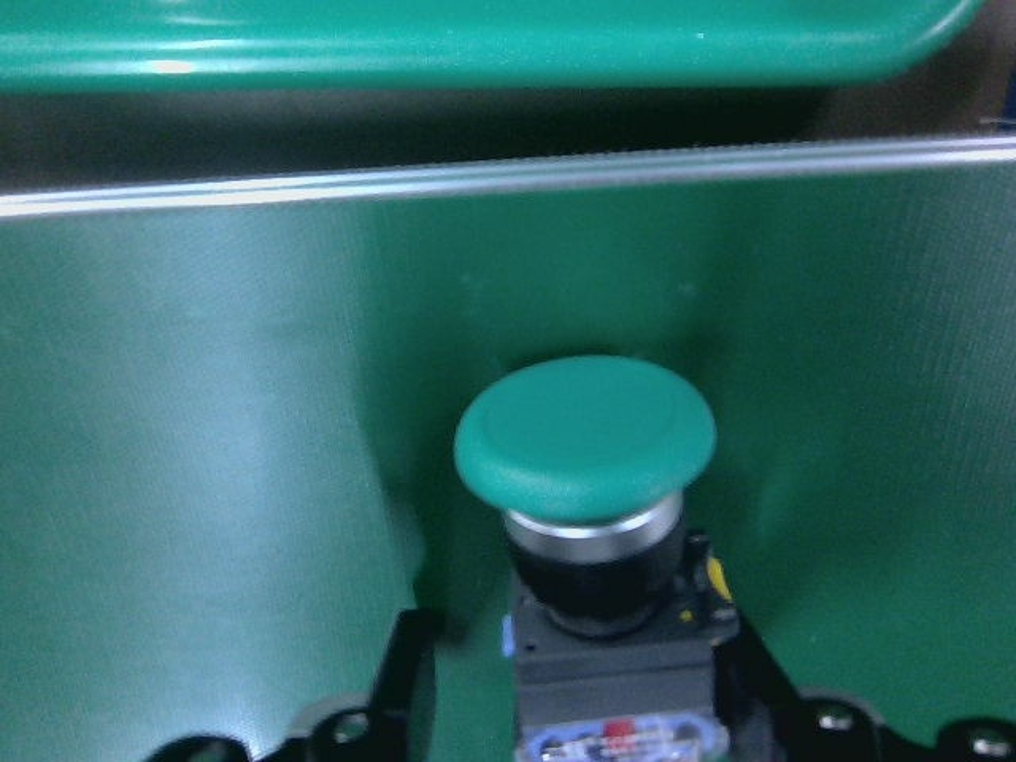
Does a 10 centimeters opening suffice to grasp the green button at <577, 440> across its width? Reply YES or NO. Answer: YES
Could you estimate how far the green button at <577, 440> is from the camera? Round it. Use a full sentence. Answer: The green button at <577, 440> lies at roughly 11 centimeters from the camera.
